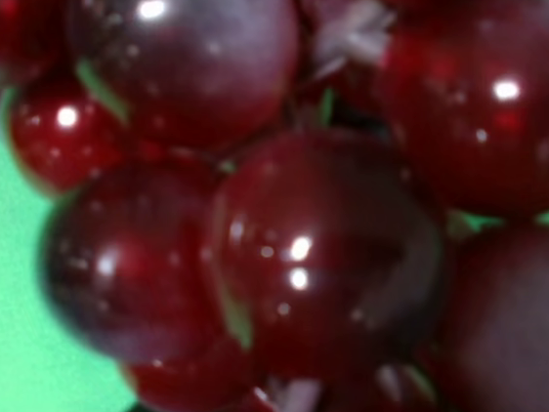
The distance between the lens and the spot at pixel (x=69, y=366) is 0.139 meters.
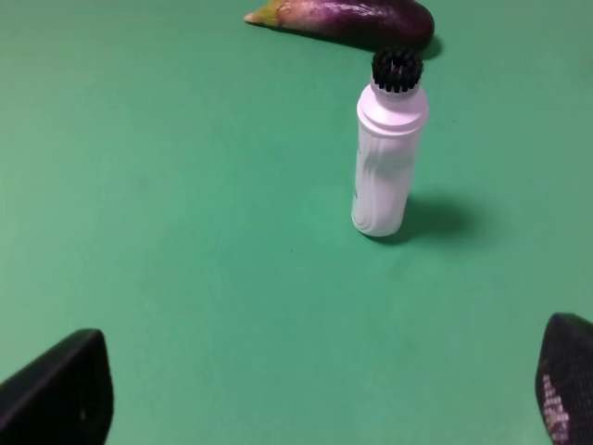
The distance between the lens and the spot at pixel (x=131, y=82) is 0.490 meters.
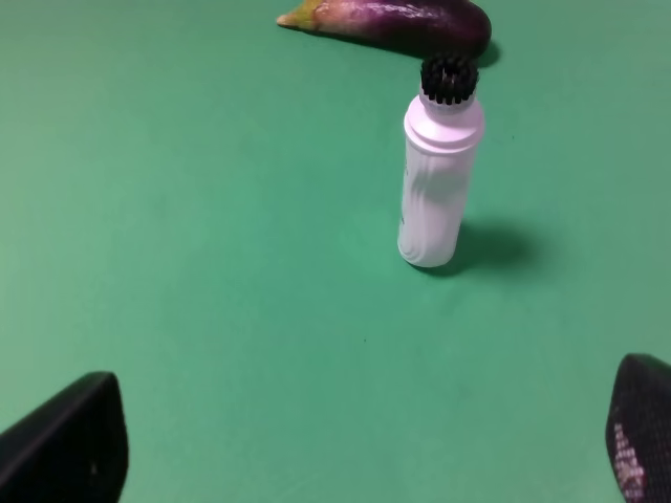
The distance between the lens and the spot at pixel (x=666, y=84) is 0.484 meters.
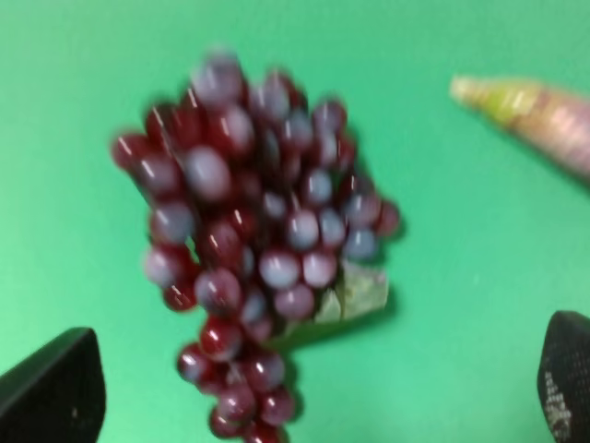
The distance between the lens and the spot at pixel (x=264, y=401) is 0.222 meters.
